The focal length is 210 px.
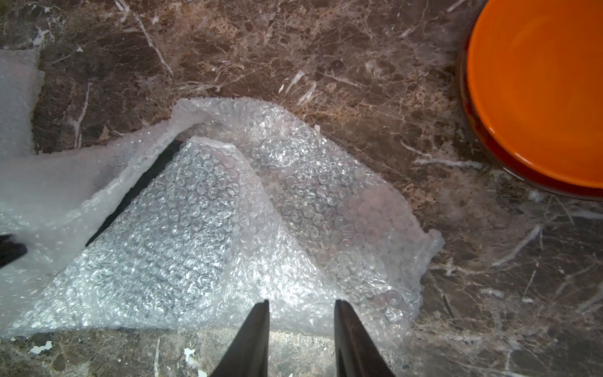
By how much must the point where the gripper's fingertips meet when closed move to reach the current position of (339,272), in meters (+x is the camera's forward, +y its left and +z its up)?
(0.069, -0.031, -0.006)

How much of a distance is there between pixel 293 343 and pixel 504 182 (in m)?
0.20

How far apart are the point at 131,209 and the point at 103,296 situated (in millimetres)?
69

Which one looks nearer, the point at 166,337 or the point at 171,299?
the point at 171,299

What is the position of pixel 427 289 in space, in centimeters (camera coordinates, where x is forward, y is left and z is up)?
(16.3, -10.0, -6.9)

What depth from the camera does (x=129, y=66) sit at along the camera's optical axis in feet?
0.74

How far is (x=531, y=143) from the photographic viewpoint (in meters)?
0.14

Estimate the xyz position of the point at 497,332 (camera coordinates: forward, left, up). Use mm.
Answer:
(153, -145, -94)

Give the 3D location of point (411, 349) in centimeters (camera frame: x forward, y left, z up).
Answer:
(16.2, -8.7, -11.2)

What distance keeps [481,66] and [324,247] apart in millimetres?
162

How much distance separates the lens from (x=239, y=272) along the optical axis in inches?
6.32

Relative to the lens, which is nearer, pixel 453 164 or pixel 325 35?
pixel 453 164

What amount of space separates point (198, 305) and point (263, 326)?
109mm

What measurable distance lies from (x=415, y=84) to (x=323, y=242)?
0.465ft

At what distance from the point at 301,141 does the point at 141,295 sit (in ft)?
0.57

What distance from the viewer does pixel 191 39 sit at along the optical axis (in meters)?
0.21

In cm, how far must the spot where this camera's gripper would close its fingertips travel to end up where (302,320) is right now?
7.4

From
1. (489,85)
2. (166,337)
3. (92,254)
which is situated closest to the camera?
(489,85)

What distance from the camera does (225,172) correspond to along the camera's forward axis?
0.17m

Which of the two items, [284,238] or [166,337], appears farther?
[166,337]

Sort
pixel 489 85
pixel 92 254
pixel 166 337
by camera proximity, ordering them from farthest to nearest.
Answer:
pixel 166 337, pixel 92 254, pixel 489 85

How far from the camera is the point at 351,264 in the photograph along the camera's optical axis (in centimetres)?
16.5

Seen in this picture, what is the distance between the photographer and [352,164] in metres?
0.17

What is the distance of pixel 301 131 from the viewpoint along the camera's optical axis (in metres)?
0.18

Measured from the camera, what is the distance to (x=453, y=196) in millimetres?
163

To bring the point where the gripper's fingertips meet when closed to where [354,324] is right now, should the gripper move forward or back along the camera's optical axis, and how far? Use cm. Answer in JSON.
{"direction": "back", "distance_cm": 1.7}

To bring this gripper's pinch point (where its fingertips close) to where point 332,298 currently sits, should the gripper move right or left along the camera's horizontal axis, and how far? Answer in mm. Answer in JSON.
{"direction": "right", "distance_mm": 24}
